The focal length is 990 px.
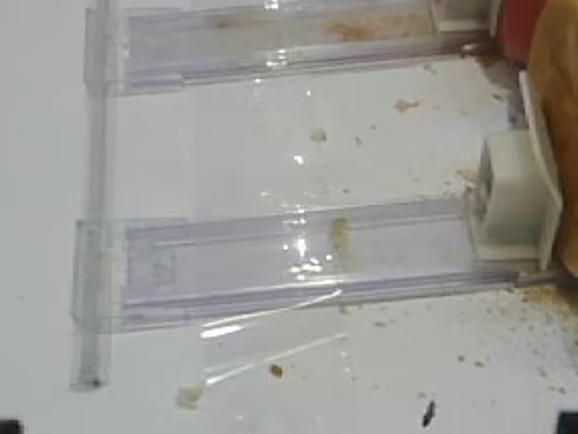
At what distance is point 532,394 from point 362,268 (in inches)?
2.55

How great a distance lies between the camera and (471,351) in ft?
0.960

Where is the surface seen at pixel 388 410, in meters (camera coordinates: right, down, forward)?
(0.028, 0.055, 0.282)

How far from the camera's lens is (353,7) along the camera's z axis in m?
0.383

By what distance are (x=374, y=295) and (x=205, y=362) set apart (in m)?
0.056

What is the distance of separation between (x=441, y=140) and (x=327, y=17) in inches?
2.83

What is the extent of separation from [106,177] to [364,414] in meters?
0.125

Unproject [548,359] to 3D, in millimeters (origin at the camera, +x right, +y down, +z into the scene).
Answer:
(76, 42, 289)

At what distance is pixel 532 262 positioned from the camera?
298 mm

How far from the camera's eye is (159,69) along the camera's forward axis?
370 mm

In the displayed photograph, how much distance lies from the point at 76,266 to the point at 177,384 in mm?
56

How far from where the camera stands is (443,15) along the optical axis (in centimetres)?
36.2

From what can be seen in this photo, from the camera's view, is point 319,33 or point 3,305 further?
point 319,33

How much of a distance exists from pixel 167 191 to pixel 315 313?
70 millimetres

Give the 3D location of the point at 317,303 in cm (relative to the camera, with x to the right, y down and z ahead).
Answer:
(0.9, 2.7, 30.7)

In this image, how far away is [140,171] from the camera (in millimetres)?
343

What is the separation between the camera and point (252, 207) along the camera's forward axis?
0.331 m

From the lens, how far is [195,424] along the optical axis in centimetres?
28.4

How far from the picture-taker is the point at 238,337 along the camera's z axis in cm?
30.1

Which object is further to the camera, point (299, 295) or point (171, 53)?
point (171, 53)

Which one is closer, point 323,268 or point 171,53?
point 323,268
